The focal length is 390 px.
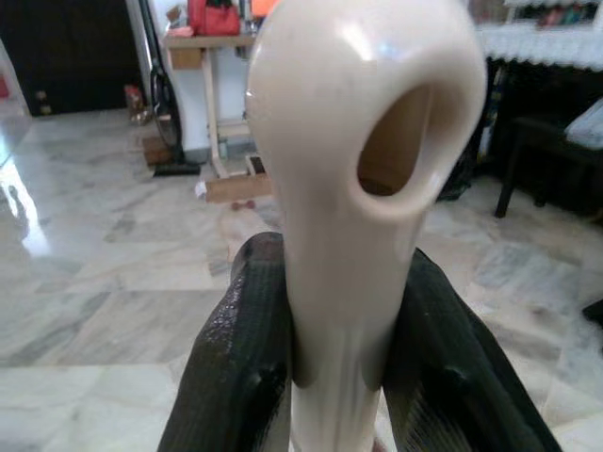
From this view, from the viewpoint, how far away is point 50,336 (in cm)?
107.2

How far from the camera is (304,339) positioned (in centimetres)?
6.8

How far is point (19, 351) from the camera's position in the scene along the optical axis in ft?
3.365

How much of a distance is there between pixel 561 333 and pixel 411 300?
1278mm

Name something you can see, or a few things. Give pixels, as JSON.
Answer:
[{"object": "cream plastic broom handle", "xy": [363, 141]}]

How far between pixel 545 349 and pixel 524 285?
0.283 m

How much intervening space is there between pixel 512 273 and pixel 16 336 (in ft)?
5.138

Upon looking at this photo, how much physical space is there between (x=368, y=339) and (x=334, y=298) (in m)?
0.013

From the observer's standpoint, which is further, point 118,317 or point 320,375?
point 118,317

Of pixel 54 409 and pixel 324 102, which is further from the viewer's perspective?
pixel 54 409

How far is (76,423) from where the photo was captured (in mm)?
862

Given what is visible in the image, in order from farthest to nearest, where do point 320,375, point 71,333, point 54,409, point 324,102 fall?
point 71,333, point 54,409, point 320,375, point 324,102

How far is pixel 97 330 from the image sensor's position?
108.9cm

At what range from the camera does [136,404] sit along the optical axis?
0.897 metres

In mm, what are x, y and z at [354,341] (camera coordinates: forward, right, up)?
(66, 8, -20)

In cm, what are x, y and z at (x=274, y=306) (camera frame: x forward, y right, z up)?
(6.6, -0.6, -1.4)

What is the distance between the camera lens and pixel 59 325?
3.644 ft

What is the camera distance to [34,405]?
89.7cm
